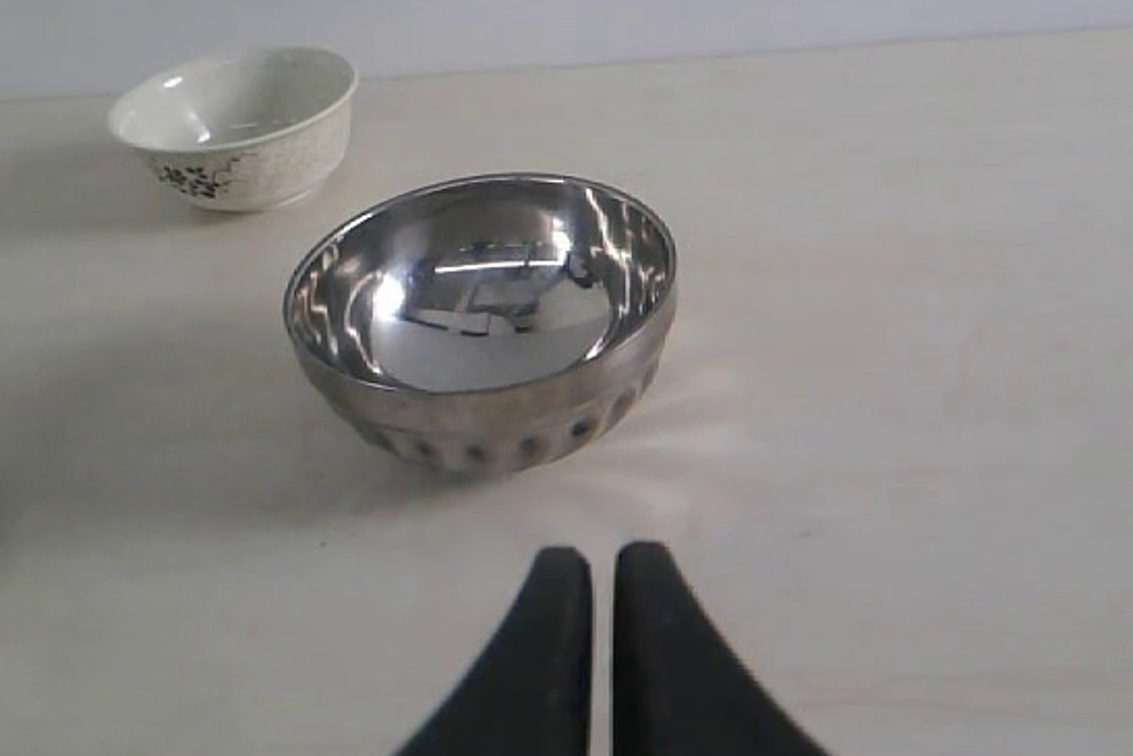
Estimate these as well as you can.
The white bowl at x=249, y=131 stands 5.4 cm high.
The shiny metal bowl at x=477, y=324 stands 7.0 cm high.
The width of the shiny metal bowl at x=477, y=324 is 12.5 cm.
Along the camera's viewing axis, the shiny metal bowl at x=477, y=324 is 37.4 cm out.
